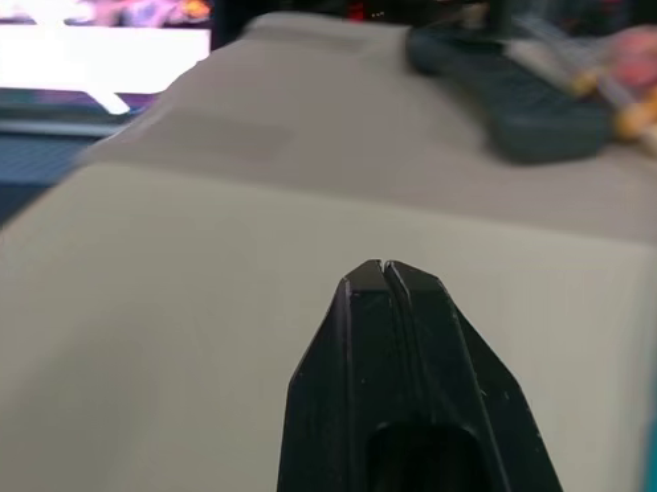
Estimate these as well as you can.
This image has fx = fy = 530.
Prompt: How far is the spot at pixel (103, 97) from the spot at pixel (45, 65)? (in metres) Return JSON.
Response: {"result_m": 0.094}

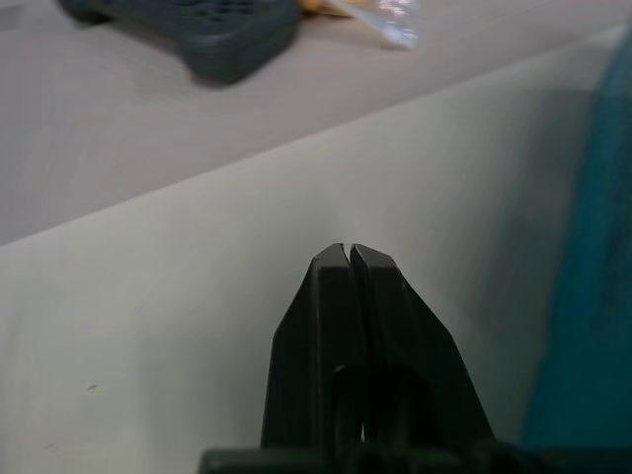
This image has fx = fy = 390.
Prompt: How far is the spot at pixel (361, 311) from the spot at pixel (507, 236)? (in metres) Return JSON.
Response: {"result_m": 0.106}

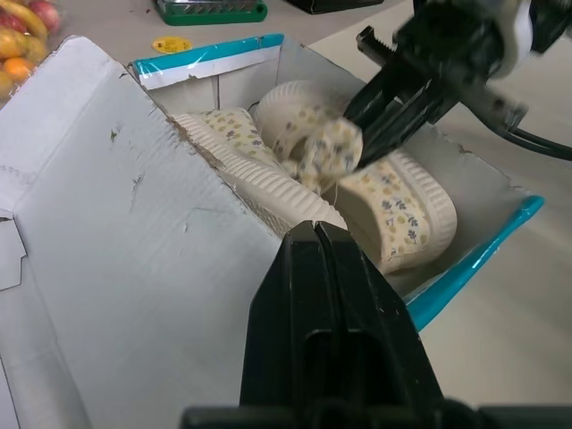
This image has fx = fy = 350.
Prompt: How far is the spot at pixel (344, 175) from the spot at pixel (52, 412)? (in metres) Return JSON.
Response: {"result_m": 0.192}

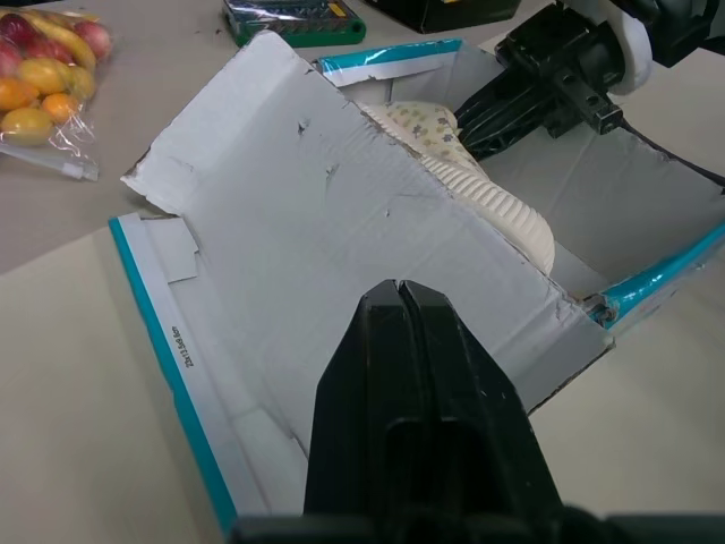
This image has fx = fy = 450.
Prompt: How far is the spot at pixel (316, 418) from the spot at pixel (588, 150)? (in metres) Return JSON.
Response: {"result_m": 0.256}

